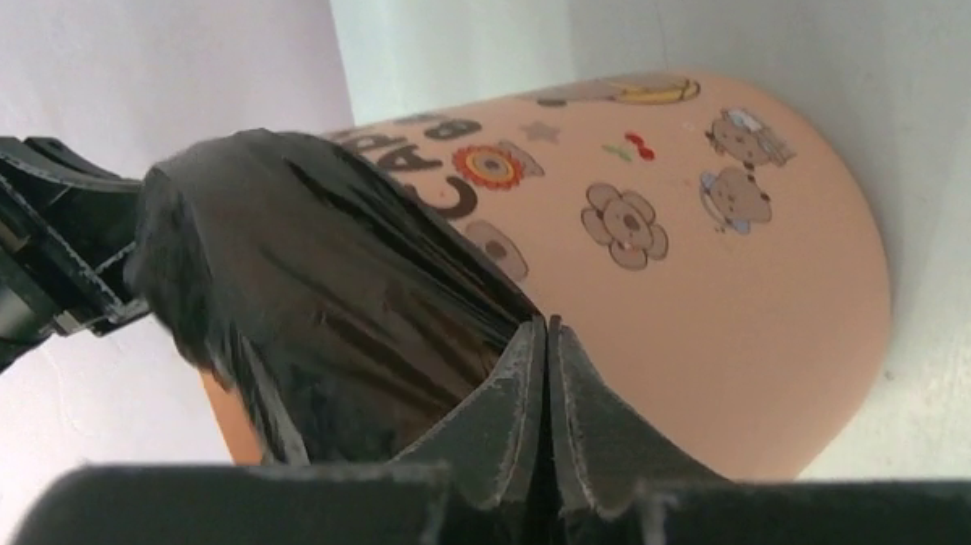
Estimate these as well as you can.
what is distance of the black trash bag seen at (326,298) to the camera
Tell me briefly.
About 185 mm from the camera.
My fingers vs the black trash bag: how far apart, left to right? Tell me briefly.
59 mm to the left, roughly.
